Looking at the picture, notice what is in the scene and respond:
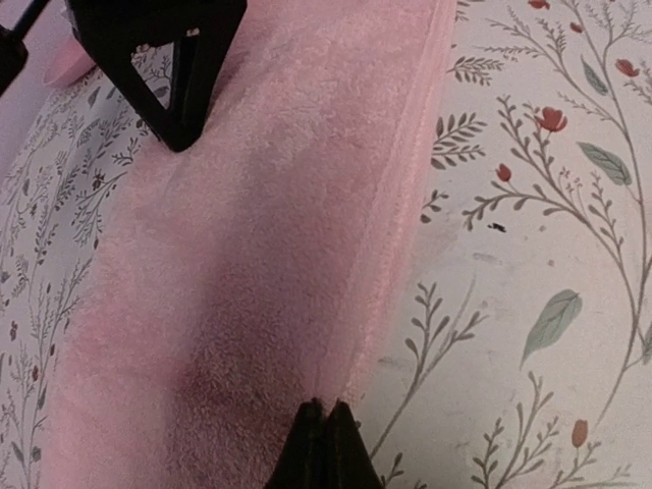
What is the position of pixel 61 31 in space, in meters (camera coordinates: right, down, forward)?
(-0.389, -0.311, 0.350)

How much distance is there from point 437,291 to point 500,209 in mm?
34

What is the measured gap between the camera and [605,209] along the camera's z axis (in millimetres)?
88

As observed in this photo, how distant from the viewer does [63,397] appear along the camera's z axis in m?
0.131

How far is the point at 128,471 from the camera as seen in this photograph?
106mm

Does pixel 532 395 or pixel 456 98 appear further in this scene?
pixel 456 98

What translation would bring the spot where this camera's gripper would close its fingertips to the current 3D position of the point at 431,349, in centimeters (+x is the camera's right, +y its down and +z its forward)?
(3.2, -1.9, 0.2)

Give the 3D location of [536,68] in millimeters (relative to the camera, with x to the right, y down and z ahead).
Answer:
(88, -71, 113)

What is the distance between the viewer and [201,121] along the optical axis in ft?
0.508

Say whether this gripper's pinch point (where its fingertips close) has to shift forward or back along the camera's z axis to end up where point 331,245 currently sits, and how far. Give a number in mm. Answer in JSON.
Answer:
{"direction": "forward", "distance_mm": 19}

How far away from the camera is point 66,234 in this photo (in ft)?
0.628

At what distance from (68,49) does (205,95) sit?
40.2 centimetres

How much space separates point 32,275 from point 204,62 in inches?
8.16

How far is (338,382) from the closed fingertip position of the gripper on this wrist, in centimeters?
1.1

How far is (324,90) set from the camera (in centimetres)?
13.6

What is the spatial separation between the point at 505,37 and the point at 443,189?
8.7 cm

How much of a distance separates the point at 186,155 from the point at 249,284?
77 mm

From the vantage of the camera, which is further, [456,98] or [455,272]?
[456,98]

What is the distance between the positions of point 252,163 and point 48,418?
18.8 centimetres

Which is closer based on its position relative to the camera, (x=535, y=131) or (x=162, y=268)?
(x=535, y=131)

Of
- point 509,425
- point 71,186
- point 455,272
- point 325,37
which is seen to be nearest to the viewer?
point 509,425

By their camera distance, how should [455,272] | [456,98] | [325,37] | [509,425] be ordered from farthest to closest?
1. [325,37]
2. [456,98]
3. [455,272]
4. [509,425]

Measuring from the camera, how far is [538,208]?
97 millimetres

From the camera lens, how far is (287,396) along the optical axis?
0.330 feet

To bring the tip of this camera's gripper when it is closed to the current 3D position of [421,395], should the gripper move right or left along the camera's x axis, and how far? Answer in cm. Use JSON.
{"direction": "right", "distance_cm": 2.8}

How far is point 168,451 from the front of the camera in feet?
0.342

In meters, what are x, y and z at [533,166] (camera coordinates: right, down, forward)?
(0.072, -0.025, 0.102)
